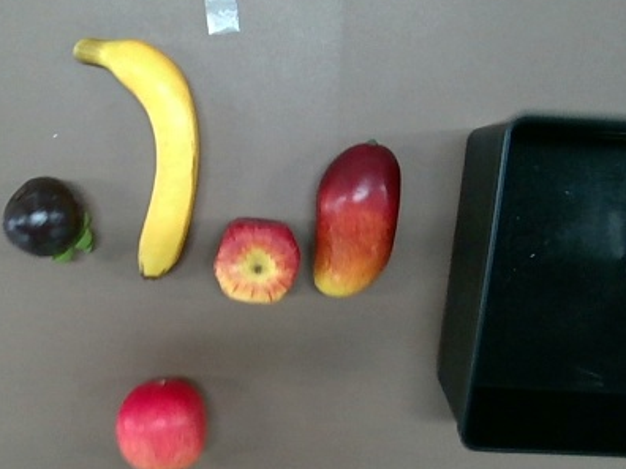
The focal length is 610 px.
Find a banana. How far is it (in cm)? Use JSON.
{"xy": [162, 149], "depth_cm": 45.8}
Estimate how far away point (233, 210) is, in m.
0.507
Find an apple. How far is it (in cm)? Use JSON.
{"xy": [256, 259], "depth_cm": 45.8}
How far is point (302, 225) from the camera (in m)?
0.510
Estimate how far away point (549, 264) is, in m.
0.516
